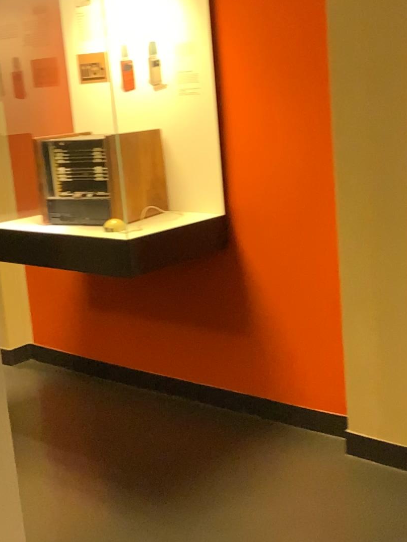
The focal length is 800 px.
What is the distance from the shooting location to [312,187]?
3.11 m

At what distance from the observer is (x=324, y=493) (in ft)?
9.37

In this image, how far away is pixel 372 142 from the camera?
278cm

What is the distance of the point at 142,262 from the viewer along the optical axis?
315 cm

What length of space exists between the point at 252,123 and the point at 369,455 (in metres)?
1.39

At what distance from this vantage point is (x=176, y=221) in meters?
3.22

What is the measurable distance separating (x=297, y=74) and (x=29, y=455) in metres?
1.87

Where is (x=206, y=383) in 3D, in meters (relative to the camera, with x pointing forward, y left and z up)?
(3.75, -0.02, -0.52)

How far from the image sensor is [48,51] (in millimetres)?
3986

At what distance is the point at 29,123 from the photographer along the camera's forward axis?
419 cm

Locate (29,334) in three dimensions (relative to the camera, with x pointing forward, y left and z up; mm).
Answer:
(4697, 995, -363)

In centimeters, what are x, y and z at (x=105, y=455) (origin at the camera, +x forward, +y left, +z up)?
(330, 39, -74)

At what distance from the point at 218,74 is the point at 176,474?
5.28 ft

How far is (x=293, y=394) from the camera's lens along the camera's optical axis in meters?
3.44

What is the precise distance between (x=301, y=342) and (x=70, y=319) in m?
1.49

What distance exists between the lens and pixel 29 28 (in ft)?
13.3
